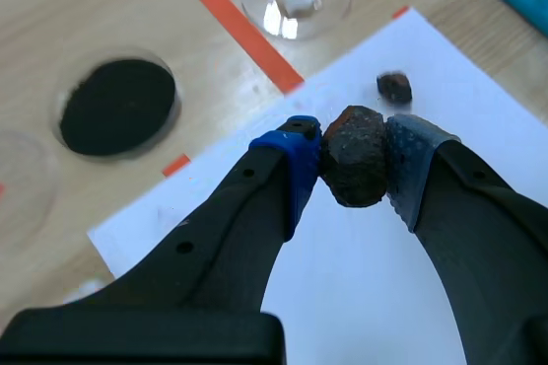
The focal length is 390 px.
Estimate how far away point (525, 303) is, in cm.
7.4
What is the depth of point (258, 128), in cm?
27.8
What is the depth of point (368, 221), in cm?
25.6
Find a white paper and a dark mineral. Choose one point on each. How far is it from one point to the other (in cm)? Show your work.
White paper: pixel (356, 292), depth ≈ 23.8 cm
Dark mineral: pixel (353, 142), depth ≈ 12.0 cm
Gap across the image ≈ 9.5 cm
Depth gap = 23.8 − 12.0 = 11.8 cm
Distance = √(gap across the image² + depth gap²) = √(9.5² + 11.8²) = 15.1 cm
